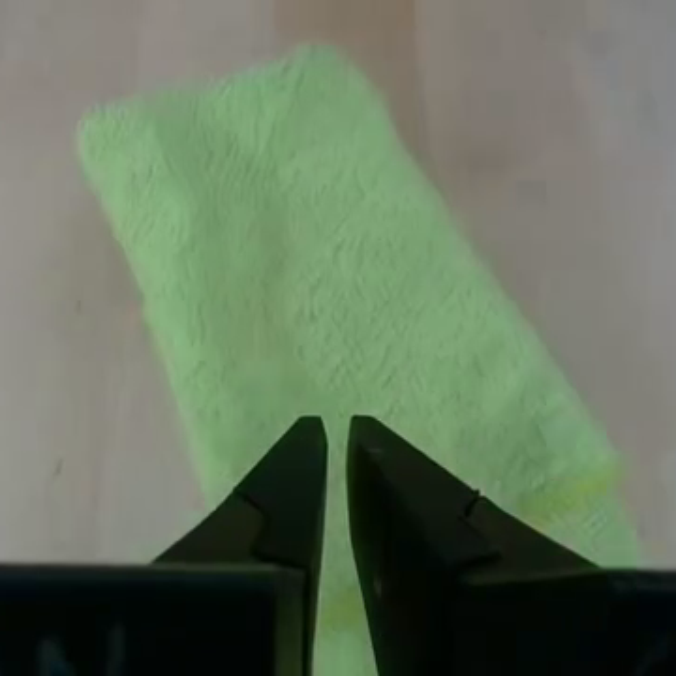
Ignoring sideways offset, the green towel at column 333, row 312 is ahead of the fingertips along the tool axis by 56 millimeters.
